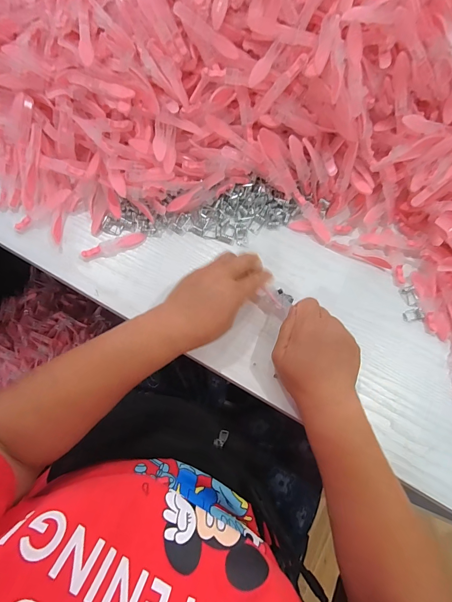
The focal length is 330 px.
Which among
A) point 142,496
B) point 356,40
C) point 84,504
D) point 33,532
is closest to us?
point 33,532

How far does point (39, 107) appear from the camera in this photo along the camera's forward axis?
399 millimetres

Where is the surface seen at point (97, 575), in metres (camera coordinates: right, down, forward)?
(-0.089, 0.191, 0.209)

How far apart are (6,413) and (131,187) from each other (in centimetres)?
27.3

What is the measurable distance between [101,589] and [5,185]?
0.43 meters

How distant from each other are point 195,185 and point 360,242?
0.22 metres

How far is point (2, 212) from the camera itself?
390 mm

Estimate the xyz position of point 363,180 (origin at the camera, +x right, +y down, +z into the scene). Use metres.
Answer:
(0.162, -0.141, 0.413)

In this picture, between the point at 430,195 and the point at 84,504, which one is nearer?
the point at 84,504

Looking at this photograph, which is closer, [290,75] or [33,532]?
[33,532]

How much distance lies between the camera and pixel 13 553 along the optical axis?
188mm

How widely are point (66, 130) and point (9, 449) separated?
0.34 meters

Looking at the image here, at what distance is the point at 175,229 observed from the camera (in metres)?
0.42

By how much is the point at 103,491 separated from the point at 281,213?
1.191ft

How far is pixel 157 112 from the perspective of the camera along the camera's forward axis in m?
0.38

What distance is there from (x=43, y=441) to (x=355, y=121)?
0.46 meters

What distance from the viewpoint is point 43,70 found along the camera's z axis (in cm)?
37.6

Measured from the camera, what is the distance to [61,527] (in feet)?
0.71

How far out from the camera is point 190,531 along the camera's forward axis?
0.26 m

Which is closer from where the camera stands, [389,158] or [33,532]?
[33,532]

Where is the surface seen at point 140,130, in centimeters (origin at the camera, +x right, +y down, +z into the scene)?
(-10.0, -19.5, 39.3)

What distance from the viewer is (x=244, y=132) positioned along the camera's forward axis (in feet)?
1.32

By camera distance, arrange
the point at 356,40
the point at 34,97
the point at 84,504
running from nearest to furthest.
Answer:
1. the point at 84,504
2. the point at 356,40
3. the point at 34,97
